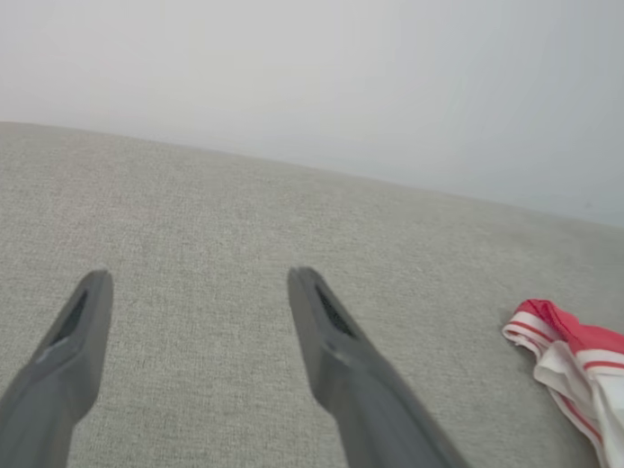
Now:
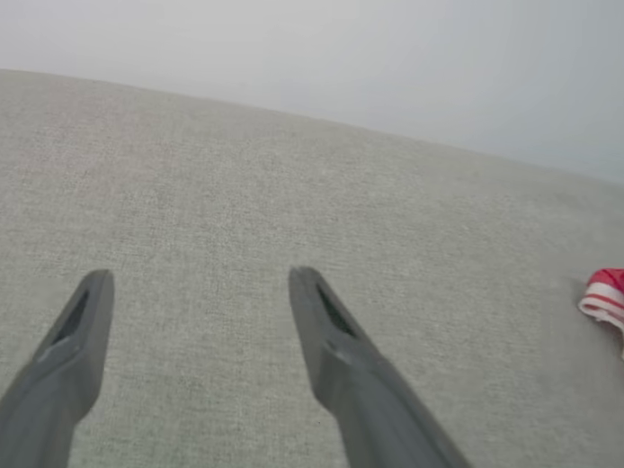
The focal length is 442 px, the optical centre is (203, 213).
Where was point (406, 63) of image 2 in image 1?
[379, 110]
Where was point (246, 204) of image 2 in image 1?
[222, 251]
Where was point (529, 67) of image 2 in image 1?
[493, 111]
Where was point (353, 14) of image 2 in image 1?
[328, 67]
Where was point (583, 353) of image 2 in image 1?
[518, 384]
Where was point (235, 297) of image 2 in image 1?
[207, 337]
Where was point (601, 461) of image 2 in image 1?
out of view
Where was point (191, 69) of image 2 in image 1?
[179, 117]
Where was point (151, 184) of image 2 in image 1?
[137, 233]
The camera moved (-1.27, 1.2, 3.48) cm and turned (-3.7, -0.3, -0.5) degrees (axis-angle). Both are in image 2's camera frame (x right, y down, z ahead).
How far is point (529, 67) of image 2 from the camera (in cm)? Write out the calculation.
Match in image 1: (493, 111)
Lens distortion: too large to triangulate
Depth by eye ≈ 54.7 cm
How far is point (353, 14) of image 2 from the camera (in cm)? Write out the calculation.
Match in image 1: (328, 67)
Lens distortion: small
With the camera's turn undone = (328, 67) rotated by (3.7, 0.3, 0.5) degrees = (335, 36)
Shift in y = 36 − 14 = 22 px
Pixels from centre = 36 − 213 = -177 px
Depth = (focal length × move down − pixels from centre × move ahead) ÷ shift = (442 × 1.2 − (-177) × 3.48) ÷ 22 = (530.4 − (-615.96)) ÷ 22 = 1146.36 ÷ 22 = 52.1 cm
